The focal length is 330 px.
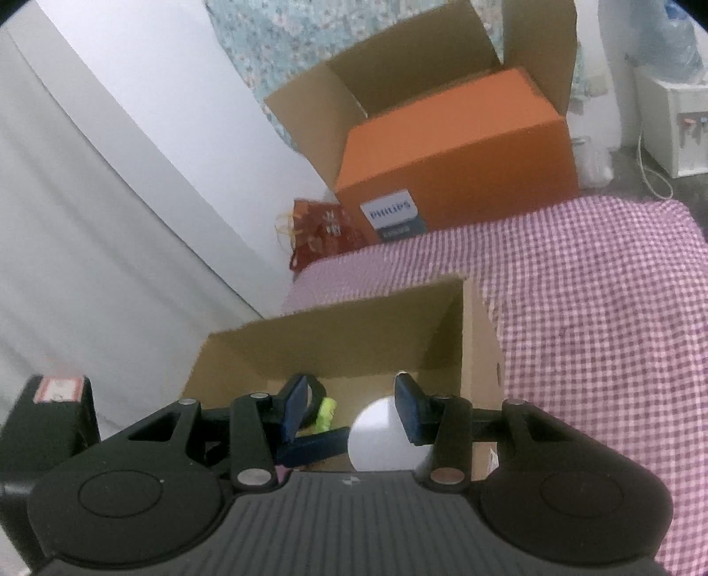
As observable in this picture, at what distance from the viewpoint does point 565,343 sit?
248mm

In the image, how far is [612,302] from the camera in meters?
0.23

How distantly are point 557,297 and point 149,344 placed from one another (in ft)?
4.10

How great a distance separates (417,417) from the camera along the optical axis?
0.10m

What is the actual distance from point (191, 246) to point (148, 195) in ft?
0.88

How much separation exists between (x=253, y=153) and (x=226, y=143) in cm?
12.8

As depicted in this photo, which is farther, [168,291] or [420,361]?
[168,291]

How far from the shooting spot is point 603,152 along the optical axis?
951 millimetres

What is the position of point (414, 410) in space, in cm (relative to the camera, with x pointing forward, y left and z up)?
(9.8, -1.9, -3.4)

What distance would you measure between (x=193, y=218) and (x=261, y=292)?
40.8 centimetres

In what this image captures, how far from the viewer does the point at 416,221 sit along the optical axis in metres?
0.59

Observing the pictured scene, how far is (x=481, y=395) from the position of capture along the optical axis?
177mm

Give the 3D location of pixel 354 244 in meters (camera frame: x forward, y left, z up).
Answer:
(1.070, -0.004, 0.188)

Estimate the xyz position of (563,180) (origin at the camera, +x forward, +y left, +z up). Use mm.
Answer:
(445, -351, 202)

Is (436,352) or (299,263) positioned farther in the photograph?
(299,263)

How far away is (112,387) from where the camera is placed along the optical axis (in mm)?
908

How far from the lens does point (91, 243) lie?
883mm

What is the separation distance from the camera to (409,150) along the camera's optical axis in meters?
0.52

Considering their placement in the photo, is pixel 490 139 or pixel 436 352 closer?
pixel 436 352

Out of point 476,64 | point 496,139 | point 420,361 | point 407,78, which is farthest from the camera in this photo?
point 407,78

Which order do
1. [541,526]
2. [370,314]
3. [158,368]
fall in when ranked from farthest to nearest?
1. [158,368]
2. [370,314]
3. [541,526]

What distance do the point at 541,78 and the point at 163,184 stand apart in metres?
1.08

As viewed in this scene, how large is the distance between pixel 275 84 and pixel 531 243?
1251mm
